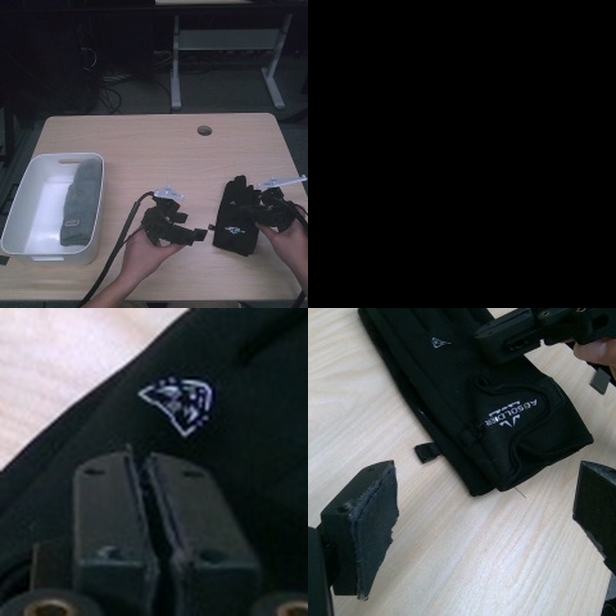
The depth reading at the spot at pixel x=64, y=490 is 14.3cm.
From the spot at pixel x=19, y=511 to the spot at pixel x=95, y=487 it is 6.0cm.
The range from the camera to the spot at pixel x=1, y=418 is 17.7cm.
